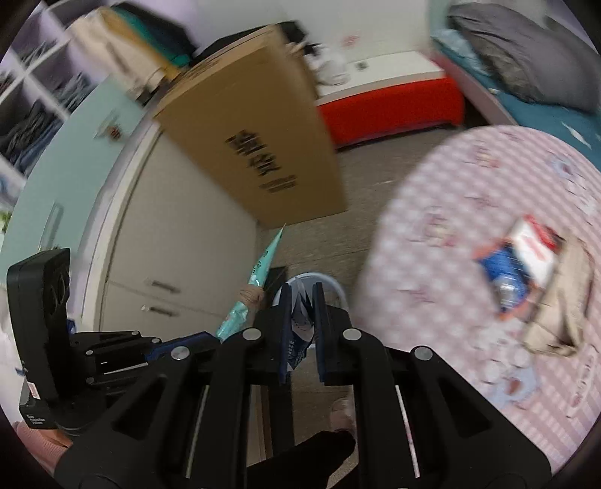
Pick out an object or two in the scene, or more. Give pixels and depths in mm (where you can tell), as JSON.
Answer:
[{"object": "large cardboard box", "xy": [255, 135], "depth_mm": 680}, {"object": "red-white-blue packet", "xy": [522, 256]}]

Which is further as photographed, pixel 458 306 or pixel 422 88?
pixel 422 88

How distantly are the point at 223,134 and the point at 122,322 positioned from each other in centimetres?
61.1

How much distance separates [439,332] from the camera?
0.18 metres

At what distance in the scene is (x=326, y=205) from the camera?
1.05 metres

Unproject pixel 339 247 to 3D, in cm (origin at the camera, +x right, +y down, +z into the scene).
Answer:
(16.6, 7.0, 103.0)

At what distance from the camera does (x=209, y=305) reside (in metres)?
0.72

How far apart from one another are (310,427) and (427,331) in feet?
2.91

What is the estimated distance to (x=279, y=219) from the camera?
3.722 feet

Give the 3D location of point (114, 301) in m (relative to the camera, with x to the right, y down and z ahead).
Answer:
(-0.442, 0.163, 0.393)

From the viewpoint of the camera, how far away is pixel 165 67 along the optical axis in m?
0.58

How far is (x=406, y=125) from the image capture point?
1.02 meters

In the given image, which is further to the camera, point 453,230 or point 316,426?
point 316,426

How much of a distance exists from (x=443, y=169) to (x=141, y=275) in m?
0.68

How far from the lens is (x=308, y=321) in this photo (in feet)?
0.37

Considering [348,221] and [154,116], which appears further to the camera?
[348,221]

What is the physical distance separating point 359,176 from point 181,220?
2.844ft

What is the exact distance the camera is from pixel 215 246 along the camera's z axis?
823mm
